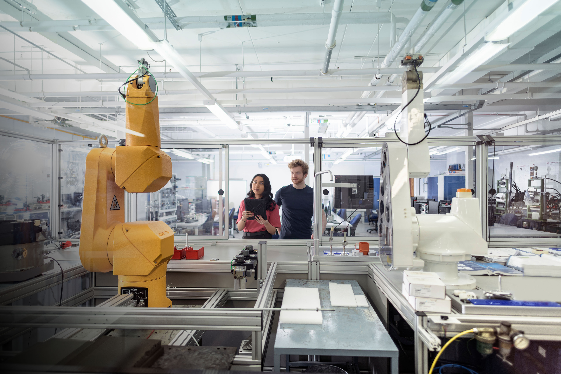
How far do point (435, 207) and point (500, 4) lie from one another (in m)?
3.12

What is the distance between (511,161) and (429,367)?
3253 mm

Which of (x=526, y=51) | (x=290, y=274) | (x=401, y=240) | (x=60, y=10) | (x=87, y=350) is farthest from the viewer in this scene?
(x=526, y=51)

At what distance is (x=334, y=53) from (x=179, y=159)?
8.52 feet

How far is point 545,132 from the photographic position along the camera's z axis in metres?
3.43

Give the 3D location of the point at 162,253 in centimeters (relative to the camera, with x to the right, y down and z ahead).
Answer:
(-58, 33, 123)

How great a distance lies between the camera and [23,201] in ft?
2.54

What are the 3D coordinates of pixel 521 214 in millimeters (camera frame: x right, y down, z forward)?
(2623, 305, 2705)

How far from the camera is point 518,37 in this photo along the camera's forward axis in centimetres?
208

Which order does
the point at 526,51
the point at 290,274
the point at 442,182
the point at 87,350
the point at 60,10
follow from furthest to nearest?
the point at 442,182, the point at 526,51, the point at 60,10, the point at 290,274, the point at 87,350

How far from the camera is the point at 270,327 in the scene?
1512 mm

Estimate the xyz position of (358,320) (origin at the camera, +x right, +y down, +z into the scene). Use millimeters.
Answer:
(402, 691, 1287)

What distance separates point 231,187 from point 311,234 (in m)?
5.61

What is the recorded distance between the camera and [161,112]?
4.05m

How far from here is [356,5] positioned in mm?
2285

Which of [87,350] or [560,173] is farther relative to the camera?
[560,173]

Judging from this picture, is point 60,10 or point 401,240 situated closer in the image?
point 401,240

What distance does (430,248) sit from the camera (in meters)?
1.18

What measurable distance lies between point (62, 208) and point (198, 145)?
4.08 ft

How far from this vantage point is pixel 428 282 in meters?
1.02

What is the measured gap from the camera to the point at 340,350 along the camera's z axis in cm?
105

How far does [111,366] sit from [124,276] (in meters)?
0.51
